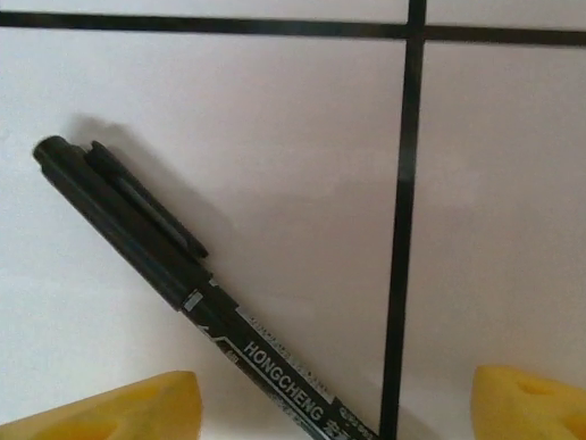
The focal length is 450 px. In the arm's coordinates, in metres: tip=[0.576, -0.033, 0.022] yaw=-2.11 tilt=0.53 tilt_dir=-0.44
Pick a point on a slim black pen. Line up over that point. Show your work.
Slim black pen: pixel (166, 259)
Where the gripper would land: (334, 387)
Offset right in the image ≈ -0.036 m
Offset up in the image ≈ 0.029 m
Image right, in the arm's axes = (cos(yaw), sin(yaw)) = (cos(-2.11), sin(-2.11)) = (-0.513, -0.858)
Image up, in the arm's axes = (-sin(yaw), cos(yaw)) = (0.858, -0.513)
Move = offset right × image right + offset up × image up = -0.036 × (-0.513, -0.858) + 0.029 × (0.858, -0.513) = (0.043, 0.016) m
Goal = tip + move = (0.576, -0.033) + (0.043, 0.016) = (0.619, -0.017) m
Distance to move = √(0.043² + 0.016²) = 0.046 m
Lined up to begin with (within 0.02 m)? 0.046 ≥ 0.02, so no
